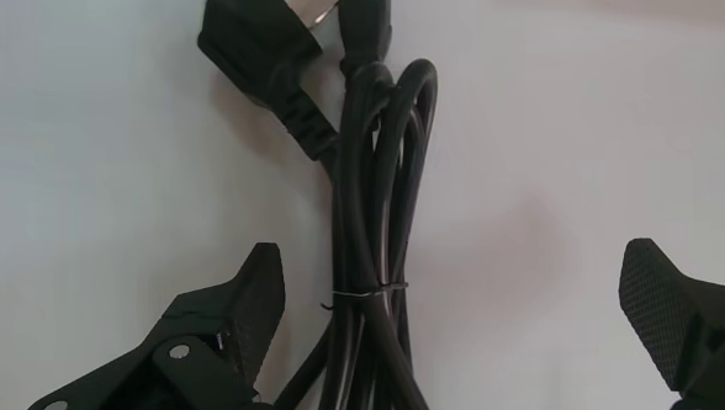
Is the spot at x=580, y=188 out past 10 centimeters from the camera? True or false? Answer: True.
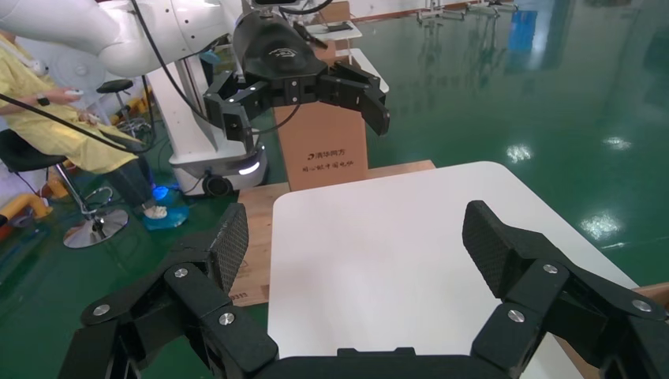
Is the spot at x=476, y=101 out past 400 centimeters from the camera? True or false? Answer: False.
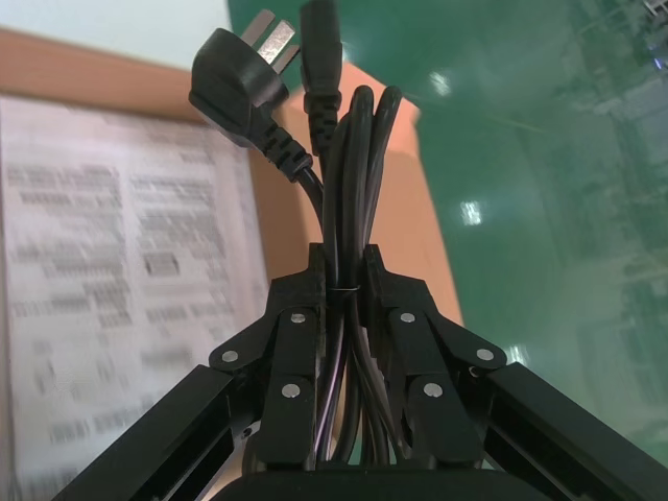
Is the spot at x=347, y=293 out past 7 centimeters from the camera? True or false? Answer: True.
